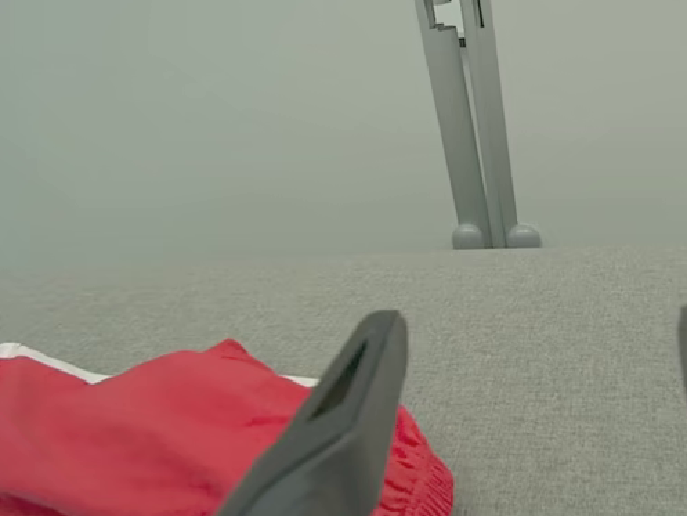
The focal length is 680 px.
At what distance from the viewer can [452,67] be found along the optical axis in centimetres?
73.6

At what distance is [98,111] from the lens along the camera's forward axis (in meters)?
0.93

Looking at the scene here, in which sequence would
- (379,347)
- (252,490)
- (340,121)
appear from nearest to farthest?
(252,490)
(379,347)
(340,121)

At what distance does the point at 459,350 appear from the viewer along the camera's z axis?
0.37 meters

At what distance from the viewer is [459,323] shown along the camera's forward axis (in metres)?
0.40

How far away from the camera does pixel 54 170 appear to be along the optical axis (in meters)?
1.00

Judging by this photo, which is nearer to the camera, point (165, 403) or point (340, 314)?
point (165, 403)

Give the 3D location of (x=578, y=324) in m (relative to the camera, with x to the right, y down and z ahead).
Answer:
(0.129, 0.037, 0.363)

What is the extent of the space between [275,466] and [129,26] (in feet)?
2.81

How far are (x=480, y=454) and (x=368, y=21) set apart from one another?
56.8cm

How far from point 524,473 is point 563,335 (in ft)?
0.33

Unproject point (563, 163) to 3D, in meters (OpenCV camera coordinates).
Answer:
(0.240, -0.105, 0.728)

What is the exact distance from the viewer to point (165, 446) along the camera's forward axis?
0.27m

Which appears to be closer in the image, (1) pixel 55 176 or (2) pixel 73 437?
(2) pixel 73 437

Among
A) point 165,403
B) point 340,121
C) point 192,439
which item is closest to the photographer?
point 192,439

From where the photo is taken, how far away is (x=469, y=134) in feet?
2.52

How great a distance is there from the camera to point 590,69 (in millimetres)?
666

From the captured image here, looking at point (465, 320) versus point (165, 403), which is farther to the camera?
point (465, 320)

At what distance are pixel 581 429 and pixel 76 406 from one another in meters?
0.23

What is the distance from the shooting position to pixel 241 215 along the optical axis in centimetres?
93.1

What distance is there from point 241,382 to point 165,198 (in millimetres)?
690

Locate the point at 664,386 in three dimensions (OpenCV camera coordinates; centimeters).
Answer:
(15.1, 6.2, 30.0)

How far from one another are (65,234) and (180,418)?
0.82 meters
